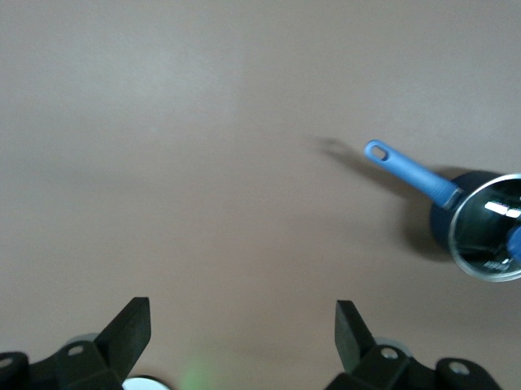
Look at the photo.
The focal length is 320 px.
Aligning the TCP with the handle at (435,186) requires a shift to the right.
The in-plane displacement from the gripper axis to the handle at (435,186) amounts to 259 millimetres to the right and 54 millimetres up.
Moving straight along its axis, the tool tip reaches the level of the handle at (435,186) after 296 millimetres.
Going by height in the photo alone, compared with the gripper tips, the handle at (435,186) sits higher.
